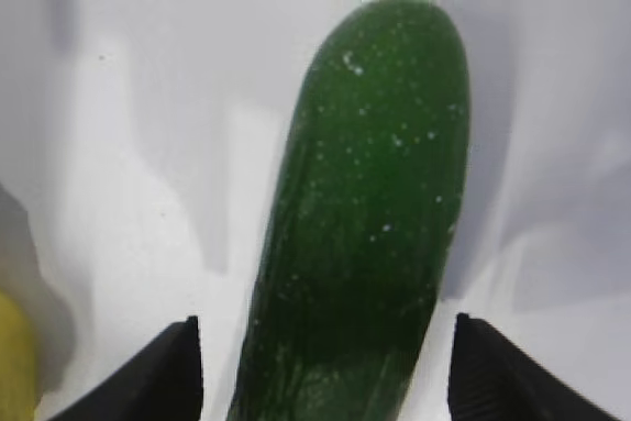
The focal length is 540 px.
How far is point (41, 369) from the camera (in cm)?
16.1
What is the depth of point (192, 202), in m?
0.144
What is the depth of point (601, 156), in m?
0.132
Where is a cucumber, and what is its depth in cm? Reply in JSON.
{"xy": [366, 202], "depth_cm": 10.0}
